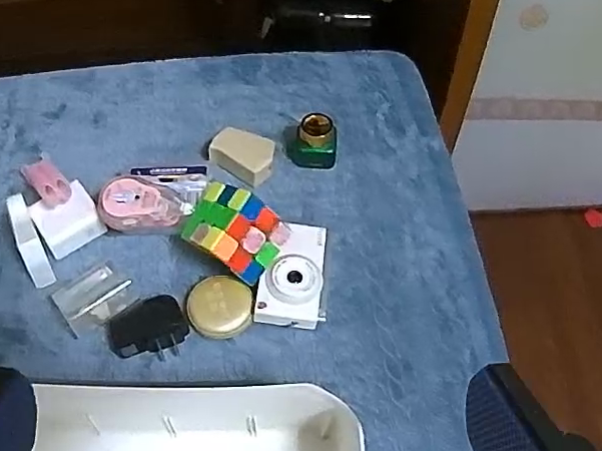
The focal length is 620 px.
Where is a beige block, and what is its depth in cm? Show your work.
Position in the image: (241, 154)
Opposite edges: (211, 138), (272, 169)
Span in pixels = sqrt((272 - 211)**2 + (169 - 138)**2) = 68 px
True span ~ 6.4 cm
Depth = focal length * true span / span in pixels = 620 * 6.4 / 68 = 58.4 cm
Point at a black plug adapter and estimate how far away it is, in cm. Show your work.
Position in the image: (149, 327)
Opposite edges: (106, 336), (186, 317)
Span in pixels = sqrt((186 - 106)**2 + (336 - 317)**2) = 82 px
True span ~ 6.5 cm
Depth = focal length * true span / span in pixels = 620 * 6.5 / 82 = 49.1 cm
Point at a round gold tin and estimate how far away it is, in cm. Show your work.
Position in the image: (219, 307)
Opposite edges: (184, 307), (252, 307)
Span in pixels = 252 - 184 = 68 px
True span ~ 5.4 cm
Depth = focal length * true span / span in pixels = 620 * 5.4 / 68 = 49.2 cm
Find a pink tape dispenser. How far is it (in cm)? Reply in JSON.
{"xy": [134, 204], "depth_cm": 50.3}
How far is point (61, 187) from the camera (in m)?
0.52
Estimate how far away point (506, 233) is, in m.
1.31
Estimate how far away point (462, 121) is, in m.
1.07
